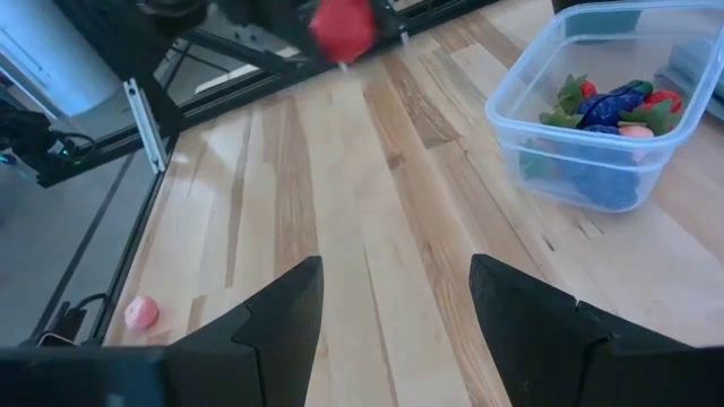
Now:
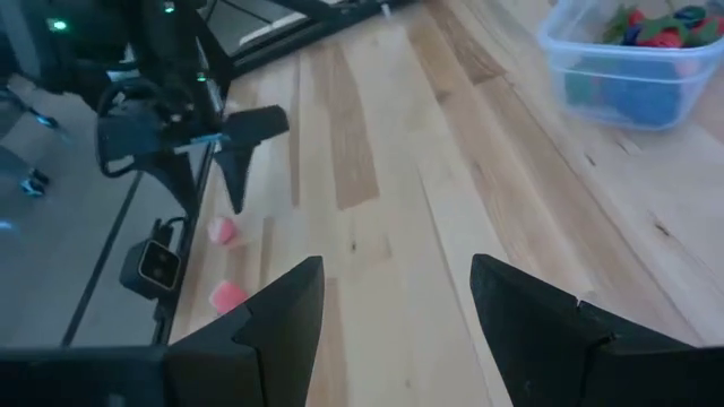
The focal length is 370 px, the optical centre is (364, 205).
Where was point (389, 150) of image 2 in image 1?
[335, 222]
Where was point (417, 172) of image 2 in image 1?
[364, 250]
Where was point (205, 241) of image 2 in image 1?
[121, 327]
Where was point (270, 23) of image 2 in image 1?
[228, 72]
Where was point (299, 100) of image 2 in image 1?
[246, 157]
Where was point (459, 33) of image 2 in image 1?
[414, 91]
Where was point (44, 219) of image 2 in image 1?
out of view
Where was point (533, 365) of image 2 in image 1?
on the gripper
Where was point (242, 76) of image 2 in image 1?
[192, 128]
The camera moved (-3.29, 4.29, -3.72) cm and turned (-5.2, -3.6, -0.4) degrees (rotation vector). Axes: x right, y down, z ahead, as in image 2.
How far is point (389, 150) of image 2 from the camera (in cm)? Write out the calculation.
Match in image 1: (335, 222)
Lens distortion: small
With the camera's turn undone = (335, 222) rotated by (5.2, 3.6, 0.4) degrees = (358, 188)
Parallax in y = 188 - 150 = 38 px
Pixels from centre = 188 - 205 = -17 px
Depth = (focal length · move down - pixels from centre · move ahead) / parallax = (370 · 4.29 - (-17) · (-3.72)) / 38 = (1587.3 - 63.24) / 38 = 1524.06 / 38 = 40.1 cm
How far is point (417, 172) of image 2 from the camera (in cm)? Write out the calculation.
Match in image 1: (364, 250)
Lens distortion: small
With the camera's turn undone = (364, 250) rotated by (5.2, 3.6, 0.4) degrees = (387, 216)
Parallax in y = 216 - 172 = 44 px
Pixels from centre = 216 - 205 = 11 px
Depth = (focal length · move down - pixels from centre · move ahead) / parallax = (370 · 4.29 - 11 · (-3.72)) / 44 = (1587.3 - (-40.92)) / 44 = 1628.22 / 44 = 37.0 cm
